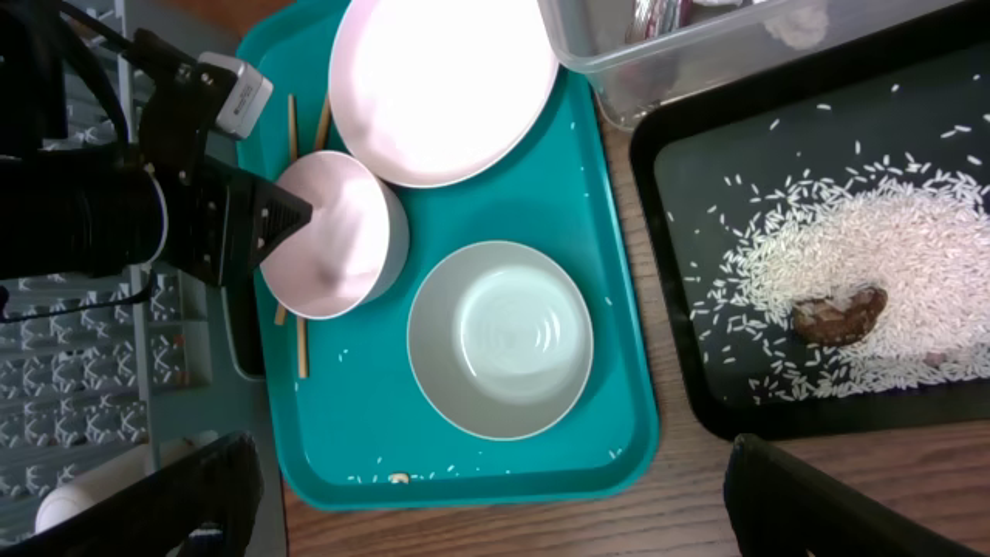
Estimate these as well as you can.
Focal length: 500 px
axial distance tip to the white bowl at pixel <500, 341> (centimeters): 22.4
TCP to the black tray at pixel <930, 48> along tool axis (centimeters): 20.8
L/R of the black tray w.r.t. gripper: right
